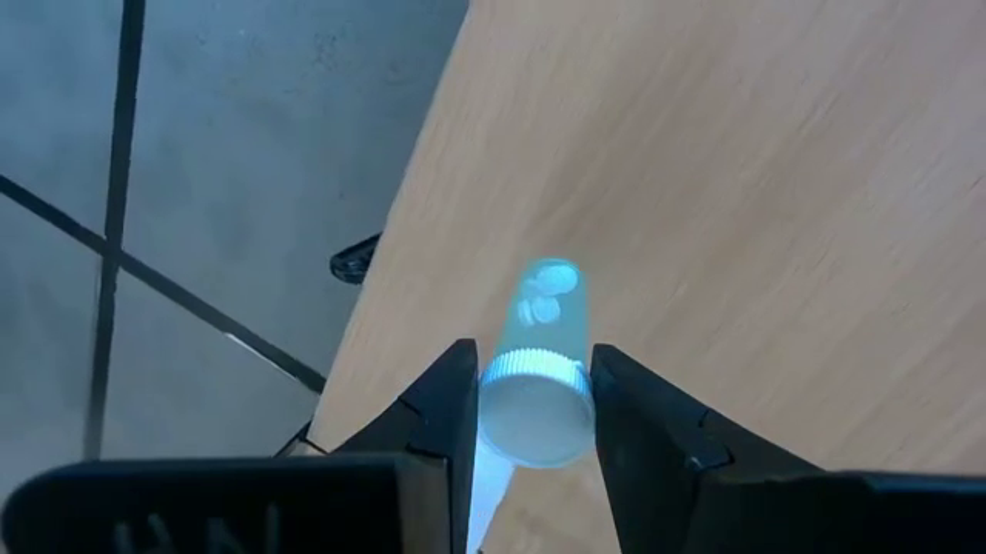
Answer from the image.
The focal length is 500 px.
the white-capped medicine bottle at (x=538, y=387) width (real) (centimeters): 1.8
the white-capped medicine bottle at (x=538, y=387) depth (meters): 0.092
